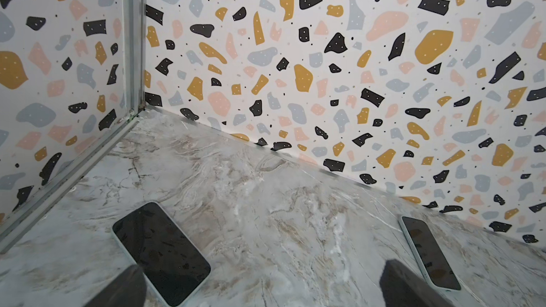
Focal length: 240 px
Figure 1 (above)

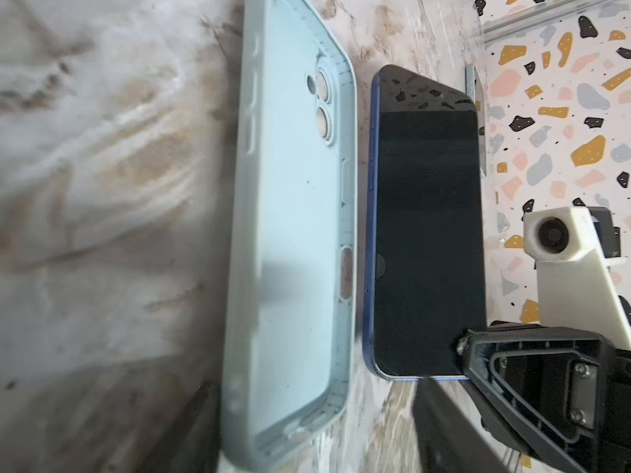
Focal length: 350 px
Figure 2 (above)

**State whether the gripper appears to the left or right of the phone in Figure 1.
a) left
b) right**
b

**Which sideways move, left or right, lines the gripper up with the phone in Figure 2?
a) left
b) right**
b

